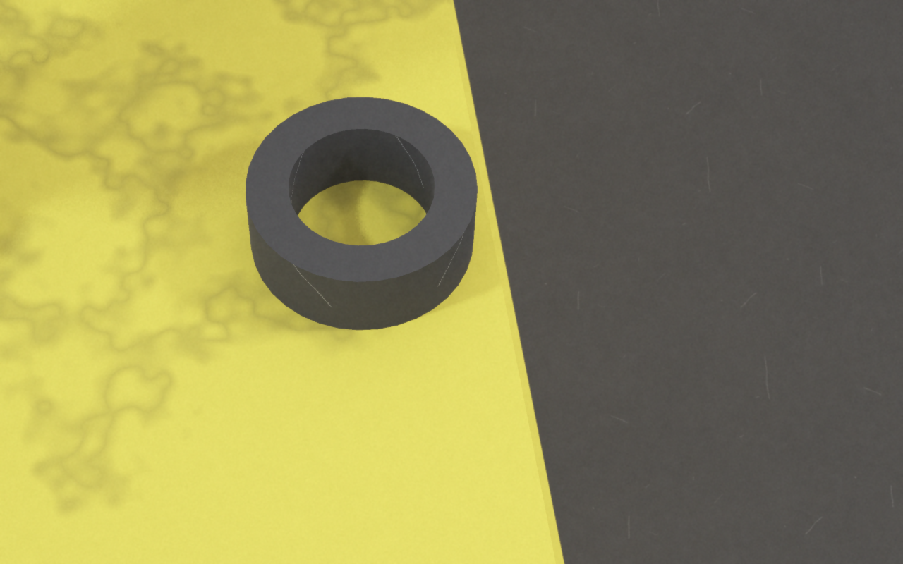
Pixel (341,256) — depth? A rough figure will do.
36 centimeters
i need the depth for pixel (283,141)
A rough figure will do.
38 centimeters
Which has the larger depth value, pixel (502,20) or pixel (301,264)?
pixel (502,20)
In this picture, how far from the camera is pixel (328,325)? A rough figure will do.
37 centimeters
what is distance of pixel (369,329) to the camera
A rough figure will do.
37 centimeters
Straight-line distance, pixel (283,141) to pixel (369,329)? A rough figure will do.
5 centimeters
